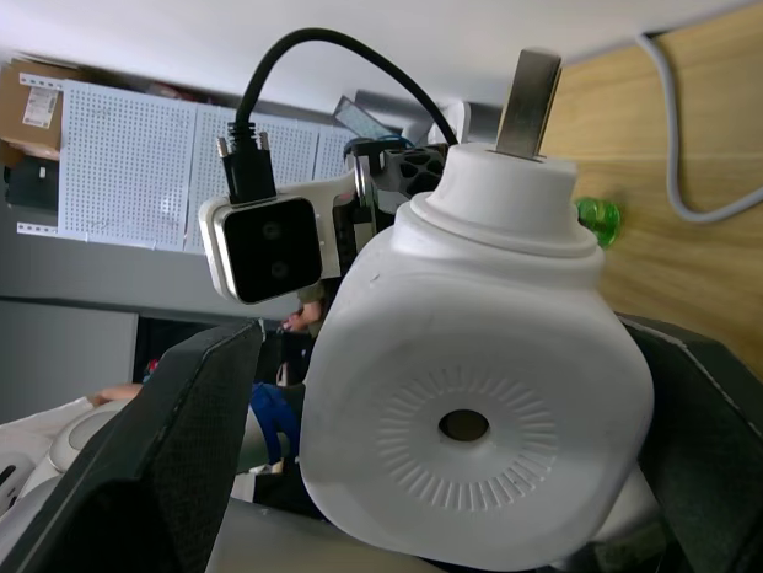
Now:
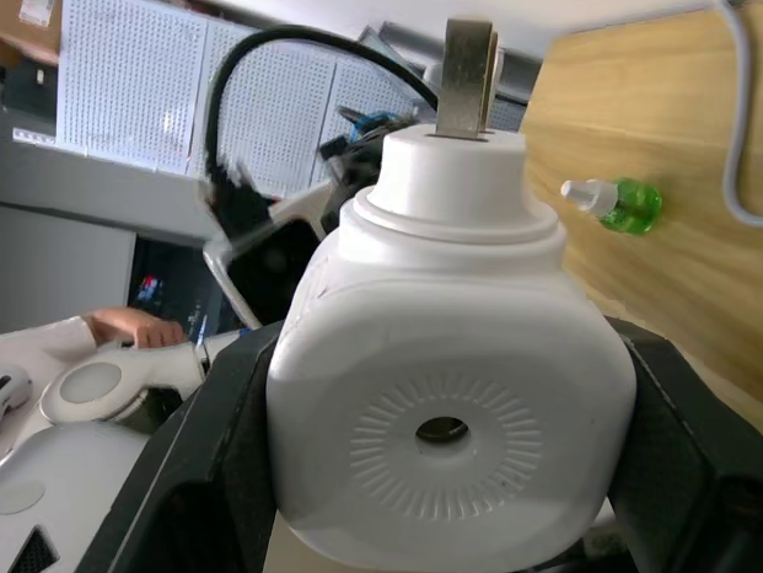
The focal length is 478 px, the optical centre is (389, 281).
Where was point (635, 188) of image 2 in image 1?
[594, 205]
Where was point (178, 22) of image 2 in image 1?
[169, 112]
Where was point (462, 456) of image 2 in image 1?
moved
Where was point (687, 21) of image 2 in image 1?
[617, 56]
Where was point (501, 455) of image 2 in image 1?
moved
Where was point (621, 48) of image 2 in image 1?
[567, 87]
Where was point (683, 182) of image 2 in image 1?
[635, 194]
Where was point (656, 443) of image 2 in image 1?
on the gripper
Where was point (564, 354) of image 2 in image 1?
moved
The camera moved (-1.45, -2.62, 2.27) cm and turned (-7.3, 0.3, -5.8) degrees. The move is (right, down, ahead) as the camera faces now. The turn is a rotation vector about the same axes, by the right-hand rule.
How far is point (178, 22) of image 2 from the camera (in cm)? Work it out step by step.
Match in image 1: (169, 112)
Lens distortion: small
With the camera's turn undone = (169, 112) rotated by (7.3, -0.3, 5.8) degrees = (175, 16)
Shift in y = 16 - 22 = -6 px, too small to triangulate
Depth ≈ 122.6 cm
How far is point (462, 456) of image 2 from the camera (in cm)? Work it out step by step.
Match in image 1: it moved, so can't triangulate
Depth ≈ 7.7 cm
